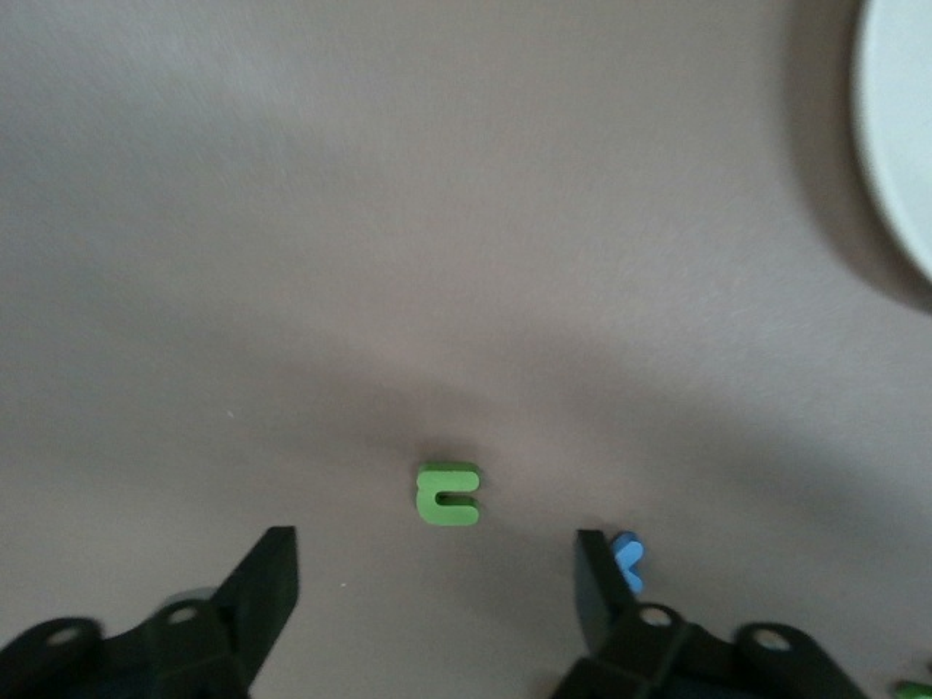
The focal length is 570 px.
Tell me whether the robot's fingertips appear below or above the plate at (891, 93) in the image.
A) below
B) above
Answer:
A
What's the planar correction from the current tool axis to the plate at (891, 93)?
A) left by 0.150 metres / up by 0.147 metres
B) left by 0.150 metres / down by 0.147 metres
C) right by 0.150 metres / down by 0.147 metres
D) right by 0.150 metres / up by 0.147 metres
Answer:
D
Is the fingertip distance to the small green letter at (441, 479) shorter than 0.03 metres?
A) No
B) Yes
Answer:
A
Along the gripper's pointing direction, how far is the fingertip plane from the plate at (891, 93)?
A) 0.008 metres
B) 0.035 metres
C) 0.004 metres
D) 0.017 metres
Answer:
B
